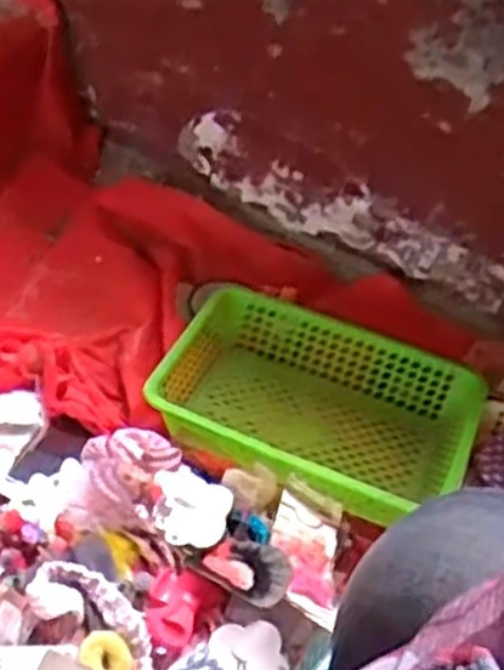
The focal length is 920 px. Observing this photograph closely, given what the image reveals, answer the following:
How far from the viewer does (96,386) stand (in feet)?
3.432

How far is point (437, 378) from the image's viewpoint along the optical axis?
1079mm

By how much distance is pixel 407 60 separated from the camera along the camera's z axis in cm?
112.1

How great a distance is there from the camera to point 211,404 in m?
1.083

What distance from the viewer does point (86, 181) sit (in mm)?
1354

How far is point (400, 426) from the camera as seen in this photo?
1.097m

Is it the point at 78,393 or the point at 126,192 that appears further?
the point at 126,192

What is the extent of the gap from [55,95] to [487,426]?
0.768 m

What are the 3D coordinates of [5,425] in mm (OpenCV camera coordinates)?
(-275, 101, 1008)

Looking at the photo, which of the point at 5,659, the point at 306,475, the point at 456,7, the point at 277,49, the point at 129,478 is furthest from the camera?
the point at 277,49

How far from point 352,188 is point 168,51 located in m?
0.341

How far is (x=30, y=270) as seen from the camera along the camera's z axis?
4.172 ft

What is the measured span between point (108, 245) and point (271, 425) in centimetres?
38.6

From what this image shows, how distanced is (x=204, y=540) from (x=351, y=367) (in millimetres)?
357

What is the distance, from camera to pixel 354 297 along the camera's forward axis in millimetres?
1288

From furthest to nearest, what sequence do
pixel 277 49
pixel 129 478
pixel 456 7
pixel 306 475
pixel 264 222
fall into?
pixel 264 222 → pixel 277 49 → pixel 456 7 → pixel 306 475 → pixel 129 478

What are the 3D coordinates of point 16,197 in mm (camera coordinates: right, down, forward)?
(-339, -198, 1321)

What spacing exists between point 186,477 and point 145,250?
467mm

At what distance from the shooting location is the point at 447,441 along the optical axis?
106.4 cm

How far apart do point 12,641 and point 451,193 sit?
2.565 ft

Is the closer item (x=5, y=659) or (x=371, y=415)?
(x=5, y=659)

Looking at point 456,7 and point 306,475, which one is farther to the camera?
point 456,7

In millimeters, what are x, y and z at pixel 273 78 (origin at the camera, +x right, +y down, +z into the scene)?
(26, -336, 1255)
